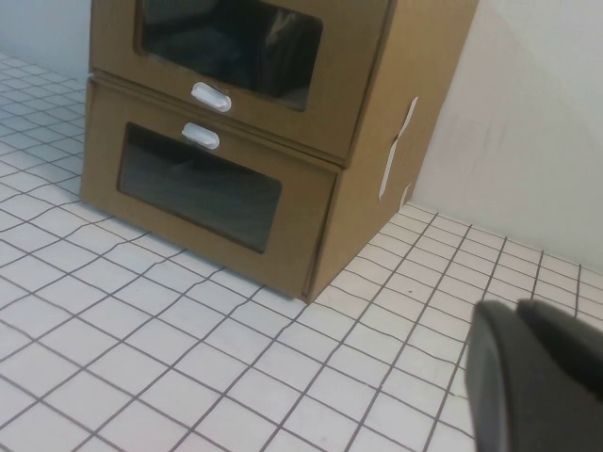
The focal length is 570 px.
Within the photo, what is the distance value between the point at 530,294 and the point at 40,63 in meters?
0.909

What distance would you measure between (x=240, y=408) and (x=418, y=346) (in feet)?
0.625

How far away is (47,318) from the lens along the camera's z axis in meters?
0.465

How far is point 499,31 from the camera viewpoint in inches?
27.56

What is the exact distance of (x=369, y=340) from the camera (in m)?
0.521

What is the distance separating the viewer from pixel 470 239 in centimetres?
76.1

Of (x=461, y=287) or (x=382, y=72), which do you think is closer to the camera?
(x=382, y=72)

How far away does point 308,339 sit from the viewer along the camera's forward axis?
0.504 m

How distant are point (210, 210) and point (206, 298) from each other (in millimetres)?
91

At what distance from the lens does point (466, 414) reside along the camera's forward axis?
0.460 metres

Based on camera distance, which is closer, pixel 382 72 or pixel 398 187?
pixel 382 72

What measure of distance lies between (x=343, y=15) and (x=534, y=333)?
0.385 m

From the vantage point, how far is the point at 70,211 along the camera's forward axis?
2.040 ft

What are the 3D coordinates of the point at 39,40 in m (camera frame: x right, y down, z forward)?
(-0.453, -0.343, 1.021)

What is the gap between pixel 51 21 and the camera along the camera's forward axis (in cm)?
99.0

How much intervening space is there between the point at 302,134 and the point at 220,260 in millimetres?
165

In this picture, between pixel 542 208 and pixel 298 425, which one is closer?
pixel 298 425

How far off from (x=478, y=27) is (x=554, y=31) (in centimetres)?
8.8

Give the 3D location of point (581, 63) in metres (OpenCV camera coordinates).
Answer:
(0.338, -0.199, 0.673)

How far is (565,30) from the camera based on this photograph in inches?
26.29

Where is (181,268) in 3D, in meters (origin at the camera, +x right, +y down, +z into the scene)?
(-0.111, 0.036, 0.564)
